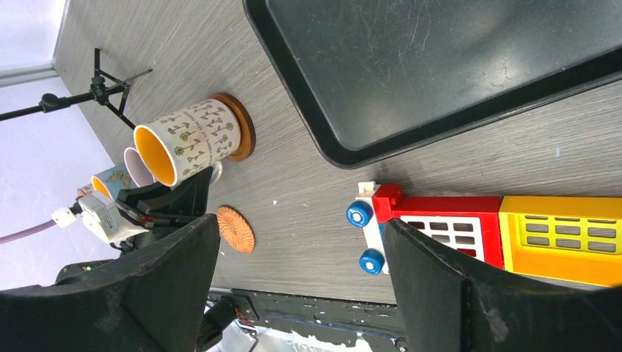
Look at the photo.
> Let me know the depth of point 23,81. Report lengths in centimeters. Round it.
84
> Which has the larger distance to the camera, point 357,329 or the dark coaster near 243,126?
point 357,329
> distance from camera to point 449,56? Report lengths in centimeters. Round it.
27
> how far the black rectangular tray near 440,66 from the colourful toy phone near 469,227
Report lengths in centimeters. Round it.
15
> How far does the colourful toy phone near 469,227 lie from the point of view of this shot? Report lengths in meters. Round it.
0.29
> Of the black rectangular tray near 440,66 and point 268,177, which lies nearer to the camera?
black rectangular tray near 440,66
